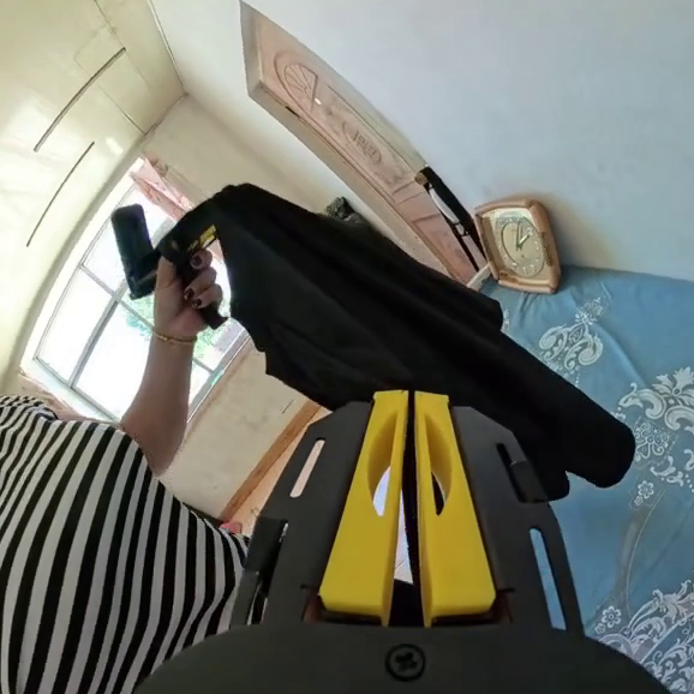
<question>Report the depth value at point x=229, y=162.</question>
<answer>2.99m.</answer>
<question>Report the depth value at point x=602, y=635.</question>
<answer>0.34m.</answer>
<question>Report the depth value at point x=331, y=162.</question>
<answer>2.24m.</answer>
